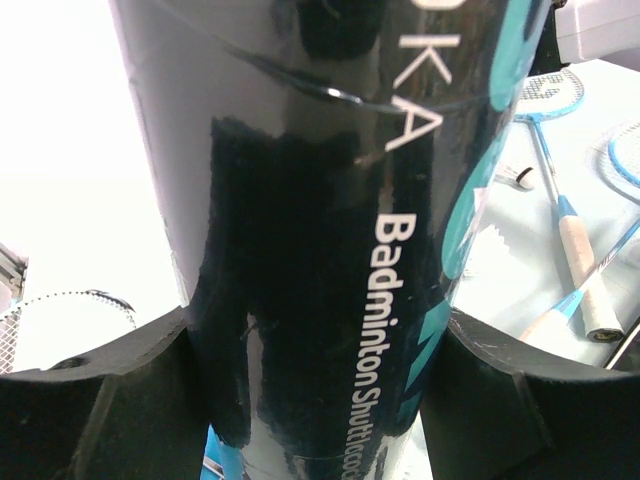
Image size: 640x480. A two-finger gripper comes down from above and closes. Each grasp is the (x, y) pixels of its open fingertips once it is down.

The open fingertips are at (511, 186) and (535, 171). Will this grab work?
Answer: Yes

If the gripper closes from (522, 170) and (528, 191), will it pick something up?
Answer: Yes

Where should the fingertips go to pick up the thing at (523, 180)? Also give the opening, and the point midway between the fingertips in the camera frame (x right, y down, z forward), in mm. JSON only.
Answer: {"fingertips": [[514, 191], [536, 168]], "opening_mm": 62, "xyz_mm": [287, -90, 551]}

